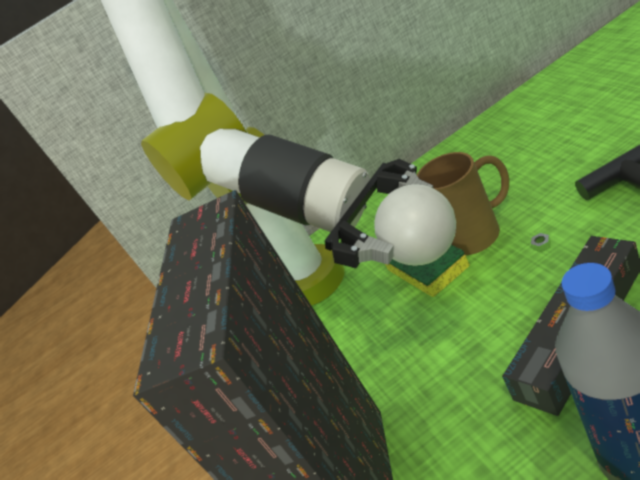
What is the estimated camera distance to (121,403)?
245.7 centimetres

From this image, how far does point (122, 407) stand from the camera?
2.44 meters

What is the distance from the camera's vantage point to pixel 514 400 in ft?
2.02

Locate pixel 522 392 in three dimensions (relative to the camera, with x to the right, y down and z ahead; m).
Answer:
(0.183, 0.138, 0.595)

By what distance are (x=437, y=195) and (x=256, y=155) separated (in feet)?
0.52

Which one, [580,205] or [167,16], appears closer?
[167,16]

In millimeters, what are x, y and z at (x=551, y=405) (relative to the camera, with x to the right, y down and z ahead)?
(203, 145, 579)

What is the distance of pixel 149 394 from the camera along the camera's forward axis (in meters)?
0.38

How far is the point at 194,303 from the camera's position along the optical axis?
1.379 feet

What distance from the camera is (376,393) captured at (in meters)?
0.70

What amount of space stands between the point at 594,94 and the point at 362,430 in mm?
627

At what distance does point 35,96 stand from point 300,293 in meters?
0.45

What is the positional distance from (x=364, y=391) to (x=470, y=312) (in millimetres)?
162

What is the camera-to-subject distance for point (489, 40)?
3.351 feet

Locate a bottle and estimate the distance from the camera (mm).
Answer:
(603, 367), 429 mm

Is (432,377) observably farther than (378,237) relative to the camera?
Yes

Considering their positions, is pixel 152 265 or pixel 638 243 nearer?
pixel 638 243

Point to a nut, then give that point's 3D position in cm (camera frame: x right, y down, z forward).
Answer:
[538,244], at (24.7, 0.5, 74.5)

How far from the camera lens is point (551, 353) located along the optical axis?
592 mm
